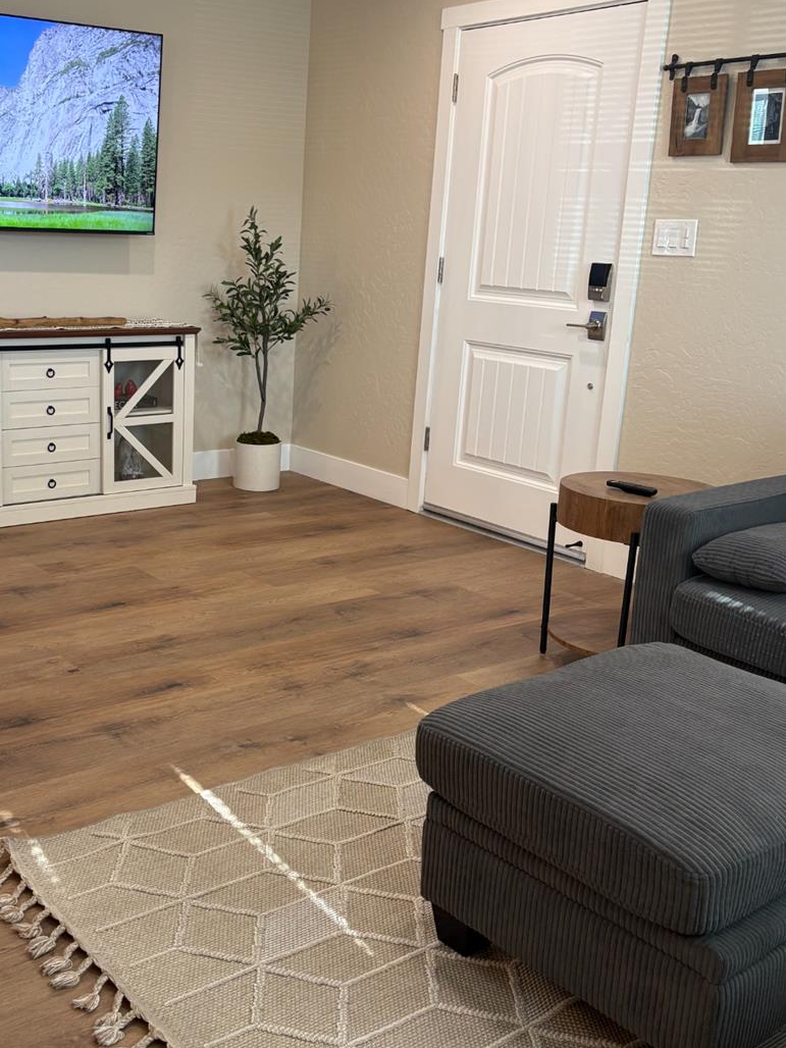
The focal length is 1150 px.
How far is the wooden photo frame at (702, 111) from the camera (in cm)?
367.7
